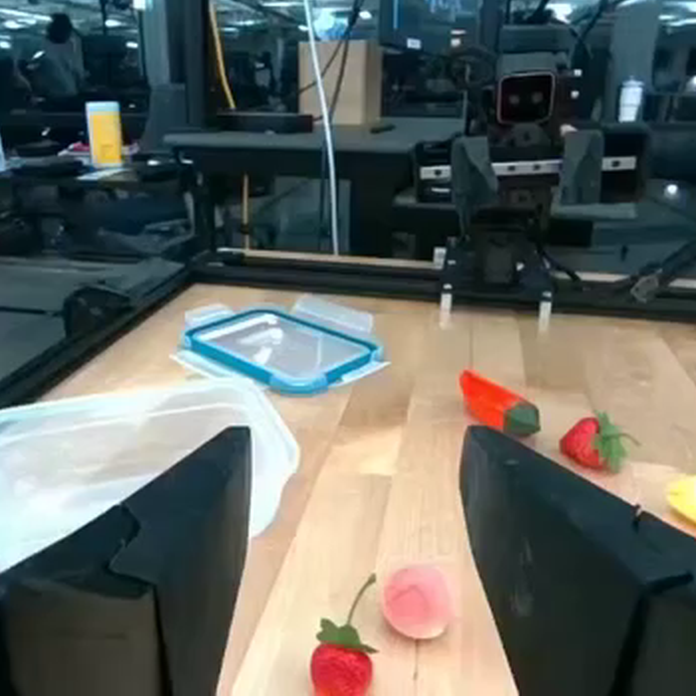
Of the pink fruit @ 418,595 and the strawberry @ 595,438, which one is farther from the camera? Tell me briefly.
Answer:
the strawberry
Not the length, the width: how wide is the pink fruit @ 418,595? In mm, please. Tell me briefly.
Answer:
Roughly 32 millimetres.
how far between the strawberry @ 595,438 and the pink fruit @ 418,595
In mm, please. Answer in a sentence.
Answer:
I'd say 192 millimetres.
